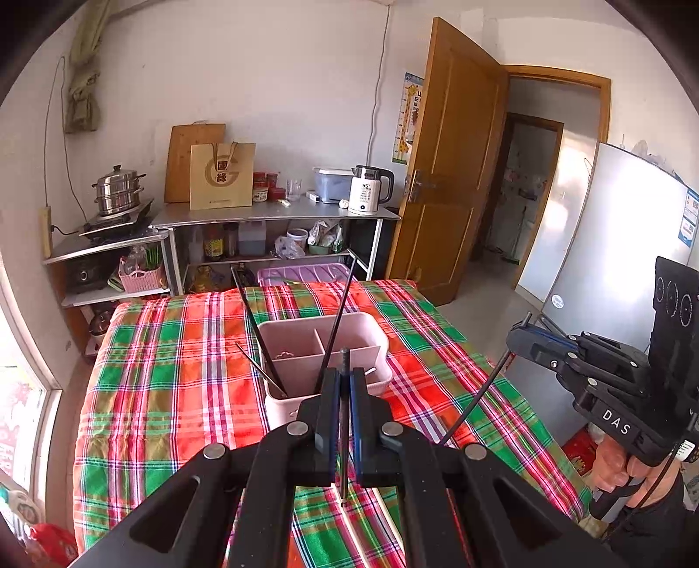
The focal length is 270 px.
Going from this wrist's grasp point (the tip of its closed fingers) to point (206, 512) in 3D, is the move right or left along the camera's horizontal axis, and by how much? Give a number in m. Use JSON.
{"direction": "left", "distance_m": 0.033}

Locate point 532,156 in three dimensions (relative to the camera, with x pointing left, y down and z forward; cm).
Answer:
(-239.9, -193.5, 244.2)

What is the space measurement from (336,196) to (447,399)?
1.252 m

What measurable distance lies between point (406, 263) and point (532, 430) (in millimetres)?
1317

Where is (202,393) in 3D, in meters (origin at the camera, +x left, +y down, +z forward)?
(0.220, 0.133, 0.353)

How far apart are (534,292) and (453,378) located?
2.696 m

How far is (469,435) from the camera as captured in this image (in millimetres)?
356

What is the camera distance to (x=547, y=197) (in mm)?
2002

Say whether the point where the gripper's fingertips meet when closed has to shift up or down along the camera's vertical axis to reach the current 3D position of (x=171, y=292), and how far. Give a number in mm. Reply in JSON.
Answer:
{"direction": "up", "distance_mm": 97}

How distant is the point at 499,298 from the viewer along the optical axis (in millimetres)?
2406

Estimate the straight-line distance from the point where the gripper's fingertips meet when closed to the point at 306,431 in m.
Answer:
0.055

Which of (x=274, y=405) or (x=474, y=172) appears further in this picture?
(x=474, y=172)

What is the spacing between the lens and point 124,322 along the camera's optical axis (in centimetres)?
42.7

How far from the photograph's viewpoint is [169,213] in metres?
1.004

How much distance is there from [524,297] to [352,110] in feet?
8.299

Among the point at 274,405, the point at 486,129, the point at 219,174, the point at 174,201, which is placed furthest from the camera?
the point at 486,129

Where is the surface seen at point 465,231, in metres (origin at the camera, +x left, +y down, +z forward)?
(-0.851, -0.529, 1.732)

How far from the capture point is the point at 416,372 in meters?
0.462

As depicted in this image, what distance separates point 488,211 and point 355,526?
139.18 inches

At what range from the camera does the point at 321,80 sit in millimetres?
1134

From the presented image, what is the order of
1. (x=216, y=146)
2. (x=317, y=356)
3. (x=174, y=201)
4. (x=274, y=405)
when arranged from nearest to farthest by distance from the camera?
1. (x=274, y=405)
2. (x=317, y=356)
3. (x=216, y=146)
4. (x=174, y=201)

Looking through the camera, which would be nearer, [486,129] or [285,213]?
[285,213]

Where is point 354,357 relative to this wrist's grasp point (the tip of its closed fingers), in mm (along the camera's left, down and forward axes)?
(-11, 29, 196)

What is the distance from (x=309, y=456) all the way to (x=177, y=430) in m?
0.338

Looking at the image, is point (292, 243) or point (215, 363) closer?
point (215, 363)

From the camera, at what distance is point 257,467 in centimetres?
6.0

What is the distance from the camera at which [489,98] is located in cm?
113.9
